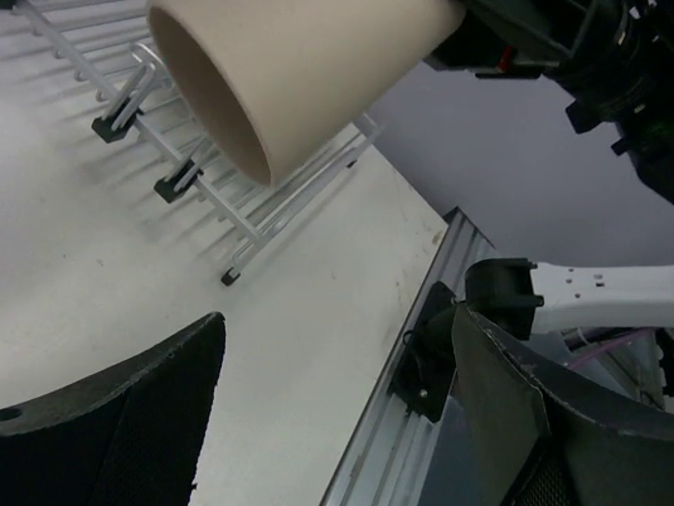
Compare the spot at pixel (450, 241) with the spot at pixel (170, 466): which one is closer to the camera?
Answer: spot at pixel (170, 466)
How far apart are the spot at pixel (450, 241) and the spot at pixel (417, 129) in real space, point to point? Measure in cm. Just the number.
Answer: 18.6
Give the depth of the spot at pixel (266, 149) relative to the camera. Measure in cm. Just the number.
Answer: 18.7
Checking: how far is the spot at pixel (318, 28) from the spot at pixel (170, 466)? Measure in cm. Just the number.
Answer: 15.5
